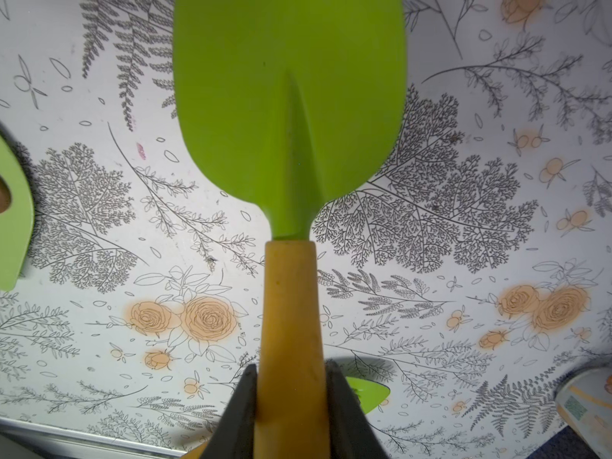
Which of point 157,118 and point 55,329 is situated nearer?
point 157,118

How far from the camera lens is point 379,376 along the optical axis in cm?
22.8

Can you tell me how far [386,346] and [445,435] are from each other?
0.147 meters

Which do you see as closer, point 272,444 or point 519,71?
point 272,444

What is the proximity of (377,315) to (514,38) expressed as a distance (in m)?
0.174

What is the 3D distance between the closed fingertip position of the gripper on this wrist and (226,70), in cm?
10.1

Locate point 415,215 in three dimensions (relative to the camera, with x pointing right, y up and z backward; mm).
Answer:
(70, 8, -173)

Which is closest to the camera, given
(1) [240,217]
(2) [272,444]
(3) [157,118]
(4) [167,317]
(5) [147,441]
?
(2) [272,444]

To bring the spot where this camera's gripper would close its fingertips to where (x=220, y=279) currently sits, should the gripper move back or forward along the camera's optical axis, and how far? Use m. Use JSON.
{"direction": "forward", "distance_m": 0.077}

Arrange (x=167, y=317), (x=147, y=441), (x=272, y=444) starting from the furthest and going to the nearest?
(x=147, y=441), (x=167, y=317), (x=272, y=444)

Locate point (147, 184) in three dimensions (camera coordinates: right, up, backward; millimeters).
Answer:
(-92, 24, -142)

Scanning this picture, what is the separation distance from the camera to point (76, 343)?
0.176 m

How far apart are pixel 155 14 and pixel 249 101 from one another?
0.273 ft

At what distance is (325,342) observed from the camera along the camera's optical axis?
0.205 m

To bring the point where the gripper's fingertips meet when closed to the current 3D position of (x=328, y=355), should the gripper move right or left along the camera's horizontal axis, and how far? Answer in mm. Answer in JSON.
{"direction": "right", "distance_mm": 24}

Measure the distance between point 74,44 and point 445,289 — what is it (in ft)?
0.854

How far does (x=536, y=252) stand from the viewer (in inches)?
7.75

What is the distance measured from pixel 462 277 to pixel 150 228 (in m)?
0.217

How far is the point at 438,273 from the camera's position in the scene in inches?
7.60

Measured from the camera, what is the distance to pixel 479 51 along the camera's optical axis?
141mm

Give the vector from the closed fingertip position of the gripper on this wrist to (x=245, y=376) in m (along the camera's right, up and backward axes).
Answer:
(-0.012, 0.012, 0.022)

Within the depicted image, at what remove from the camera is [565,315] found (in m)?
0.226

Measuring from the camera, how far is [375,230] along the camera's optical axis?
6.82 inches

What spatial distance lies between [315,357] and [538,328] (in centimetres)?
25.6

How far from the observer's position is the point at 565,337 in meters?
0.238

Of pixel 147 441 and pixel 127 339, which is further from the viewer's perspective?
pixel 147 441

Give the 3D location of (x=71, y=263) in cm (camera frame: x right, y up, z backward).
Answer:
(-15.0, -2.0, -15.4)
